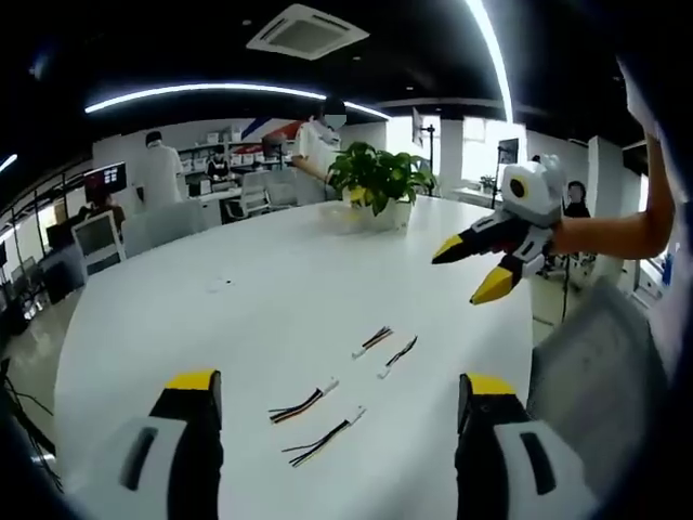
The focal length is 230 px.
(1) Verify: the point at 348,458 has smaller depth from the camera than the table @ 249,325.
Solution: Yes.
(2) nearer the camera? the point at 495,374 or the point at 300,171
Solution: Should be the point at 495,374.
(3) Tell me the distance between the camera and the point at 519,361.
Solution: Approximately 247 mm.
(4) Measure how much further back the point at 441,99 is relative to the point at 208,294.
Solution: Roughly 3127 mm.
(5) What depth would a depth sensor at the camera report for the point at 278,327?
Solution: Close to 346 mm.
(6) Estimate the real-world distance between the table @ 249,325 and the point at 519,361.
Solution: My estimate is 432 mm.
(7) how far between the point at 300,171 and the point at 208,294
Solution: Estimated: 1286 mm.
